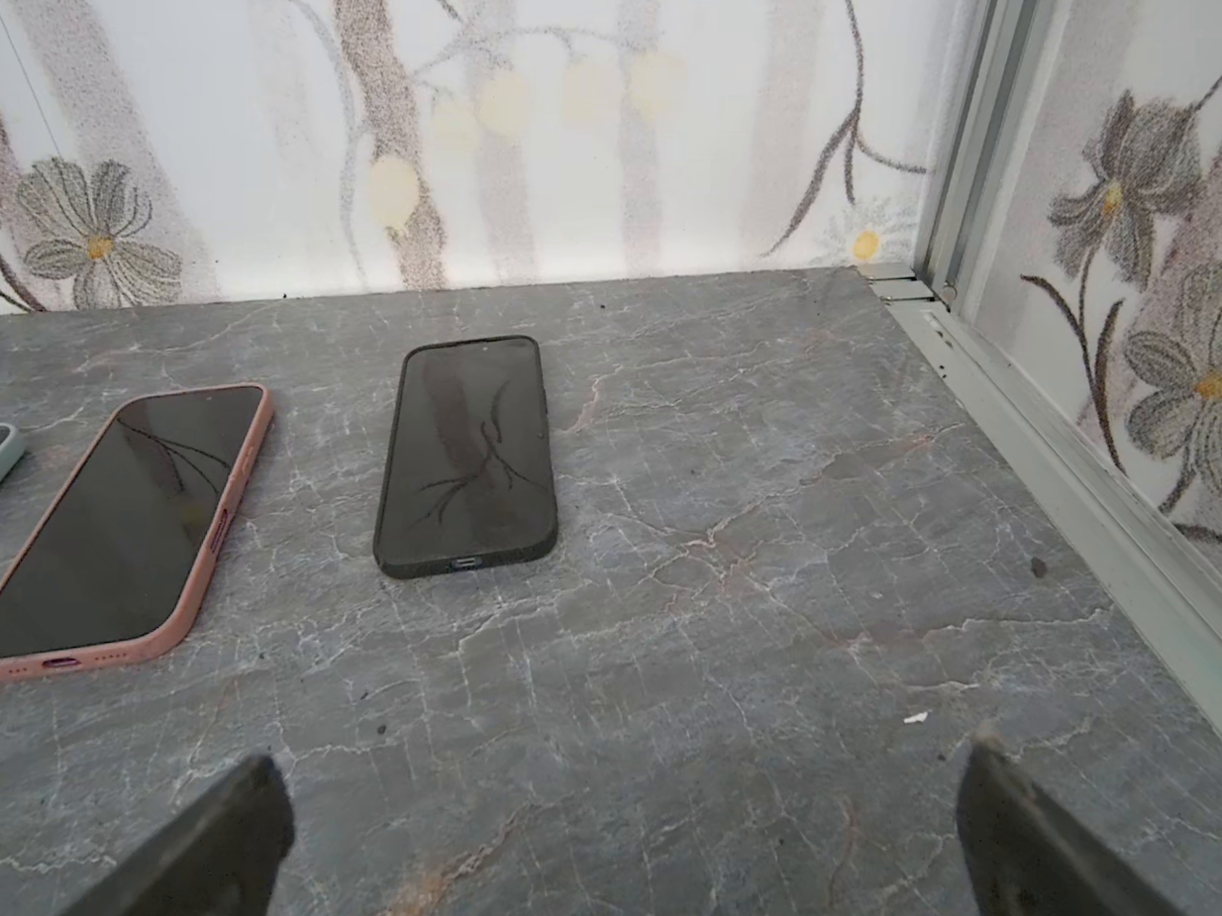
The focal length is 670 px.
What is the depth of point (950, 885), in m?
0.18
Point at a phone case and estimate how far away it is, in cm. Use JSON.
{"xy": [113, 652], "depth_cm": 23.5}
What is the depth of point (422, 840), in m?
0.19
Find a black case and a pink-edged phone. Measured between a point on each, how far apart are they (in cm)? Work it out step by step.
Black case: pixel (404, 569), depth ≈ 26.4 cm
Pink-edged phone: pixel (107, 581), depth ≈ 25.6 cm
Gap in the image plane ≈ 11.1 cm
Depth gap = 26.4 - 25.6 = 0.8 cm
Straight-line distance = √(gap in the image plane² + depth gap²) = √(11.1² + 0.8²) = 11.1 cm
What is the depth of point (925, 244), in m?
0.50
